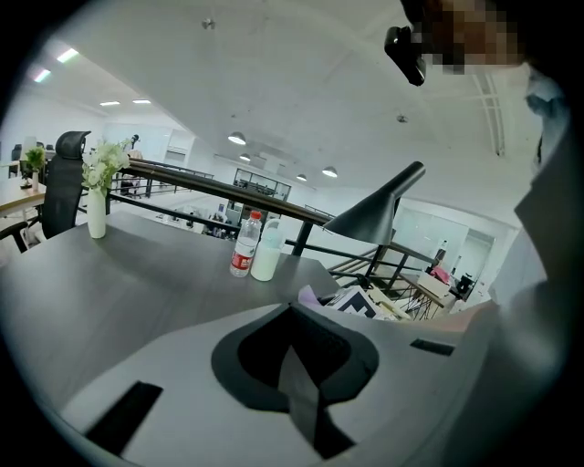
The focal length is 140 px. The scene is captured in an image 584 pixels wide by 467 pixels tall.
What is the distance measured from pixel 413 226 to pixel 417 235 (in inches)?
13.75

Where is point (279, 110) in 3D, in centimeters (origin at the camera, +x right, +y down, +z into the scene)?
(-33.0, -325.3, 291.7)

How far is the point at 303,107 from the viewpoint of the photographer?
103.73 inches

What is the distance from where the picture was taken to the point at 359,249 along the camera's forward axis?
122.12 inches

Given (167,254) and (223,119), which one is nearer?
(167,254)

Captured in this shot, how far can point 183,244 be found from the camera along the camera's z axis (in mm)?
467

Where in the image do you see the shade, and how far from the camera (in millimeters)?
(374,212), 247 millimeters

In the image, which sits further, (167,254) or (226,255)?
(226,255)

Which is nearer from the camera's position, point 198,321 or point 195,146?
point 198,321

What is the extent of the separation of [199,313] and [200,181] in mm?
646

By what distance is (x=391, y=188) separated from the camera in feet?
0.84

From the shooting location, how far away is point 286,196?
684.8cm

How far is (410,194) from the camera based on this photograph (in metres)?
2.93

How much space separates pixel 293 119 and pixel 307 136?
773mm

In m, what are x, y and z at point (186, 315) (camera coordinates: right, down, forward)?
(-0.235, 0.183, 0.234)

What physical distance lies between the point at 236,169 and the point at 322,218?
6607 mm

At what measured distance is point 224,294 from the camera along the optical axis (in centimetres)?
34.4

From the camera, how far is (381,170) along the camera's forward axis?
382.6cm
